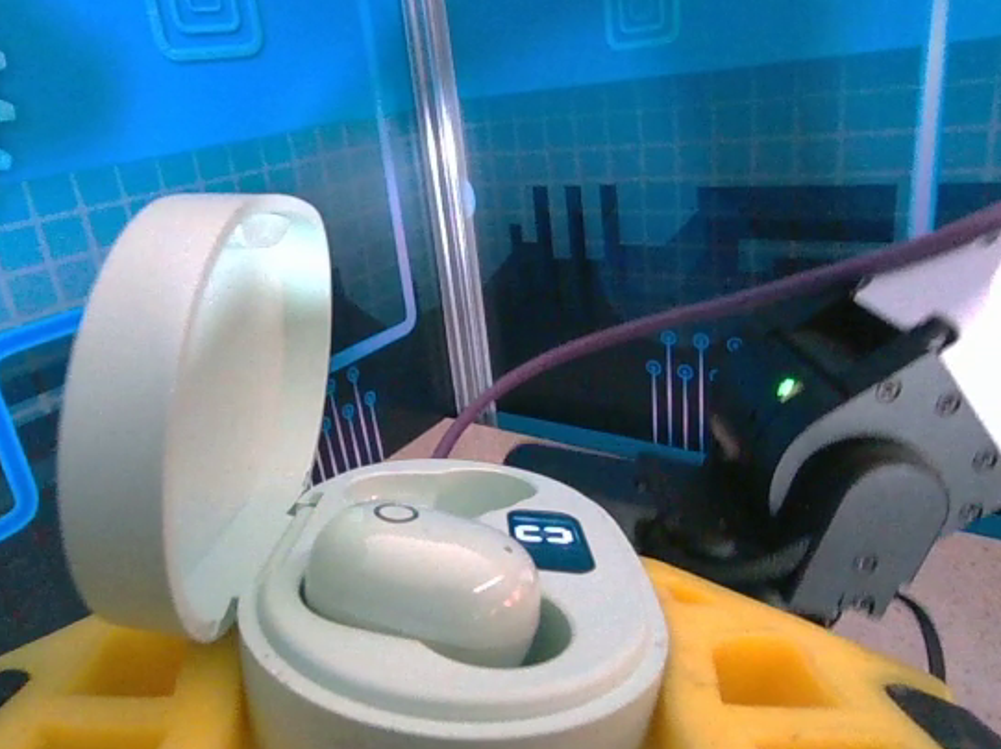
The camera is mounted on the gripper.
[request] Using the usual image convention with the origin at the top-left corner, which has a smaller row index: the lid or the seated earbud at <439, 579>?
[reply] the lid
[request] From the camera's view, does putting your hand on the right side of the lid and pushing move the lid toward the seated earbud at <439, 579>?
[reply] no
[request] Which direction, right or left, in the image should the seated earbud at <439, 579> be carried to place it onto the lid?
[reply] left
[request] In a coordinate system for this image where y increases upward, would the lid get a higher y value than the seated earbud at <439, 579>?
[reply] yes
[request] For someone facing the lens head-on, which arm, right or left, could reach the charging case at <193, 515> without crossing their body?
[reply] right
